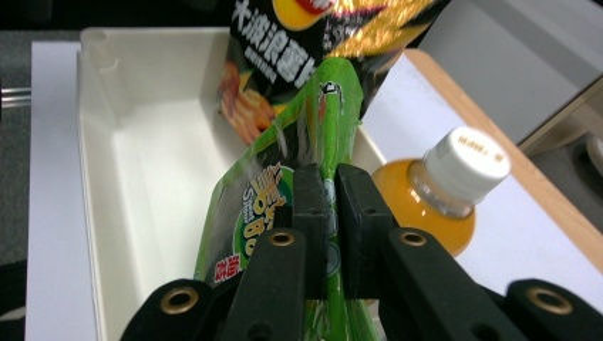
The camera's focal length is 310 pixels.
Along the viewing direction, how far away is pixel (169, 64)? 290 millimeters
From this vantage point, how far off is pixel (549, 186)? 430 millimeters
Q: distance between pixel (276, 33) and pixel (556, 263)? 367 millimeters
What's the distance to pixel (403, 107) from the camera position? 428 millimeters
